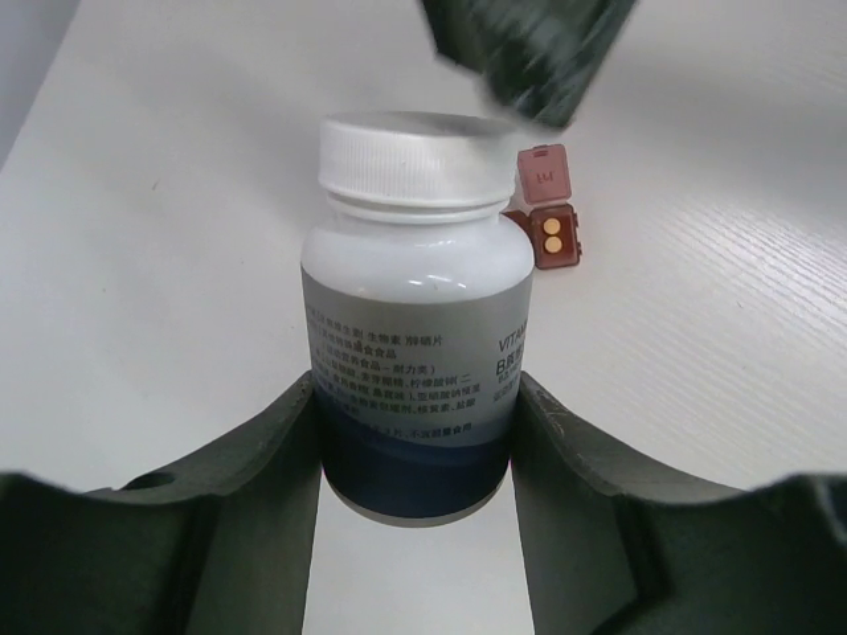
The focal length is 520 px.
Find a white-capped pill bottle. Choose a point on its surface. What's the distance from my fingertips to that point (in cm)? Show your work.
Where the fingertips would meet: at (421, 383), depth ≈ 14.9 cm
White-capped pill bottle: at (418, 271), depth ≈ 9.2 cm
Forward = object depth - fingertip depth = 9.2 - 14.9 = -5.7 cm
Right of the fingertips ≈ 0.0 cm
Down from the fingertips ≈ -2.7 cm
Total distance = √(forward² + right² + down²) = √((-5.7)² + 0.0² + (-2.7)²) = 6.3 cm
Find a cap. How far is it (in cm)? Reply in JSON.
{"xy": [416, 159], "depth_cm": 8.8}
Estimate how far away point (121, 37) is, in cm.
45.4
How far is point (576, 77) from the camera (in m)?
0.072
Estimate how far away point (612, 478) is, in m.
0.075
